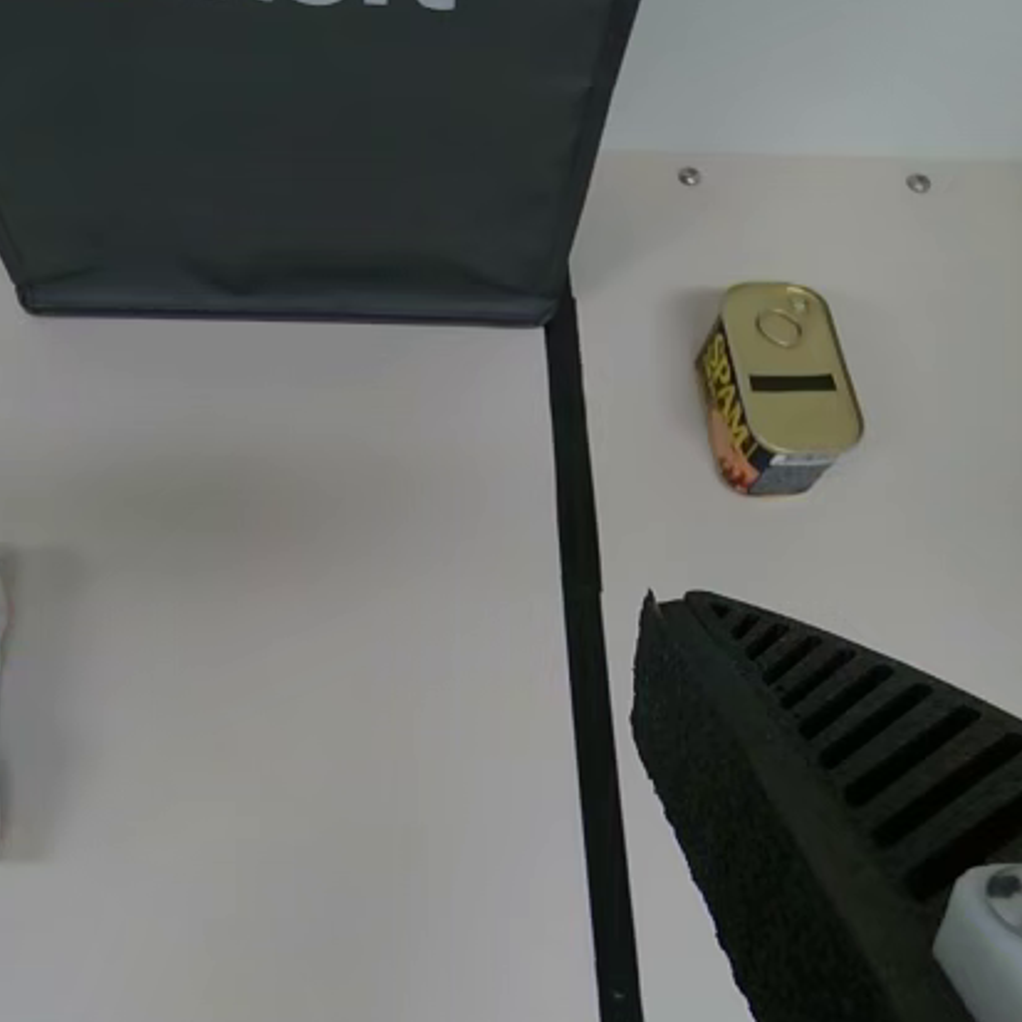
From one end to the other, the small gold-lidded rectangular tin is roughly eleven centimetres.
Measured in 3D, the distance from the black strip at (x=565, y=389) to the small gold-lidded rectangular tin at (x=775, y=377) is ten centimetres.
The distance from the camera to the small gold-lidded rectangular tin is forty-seven centimetres.
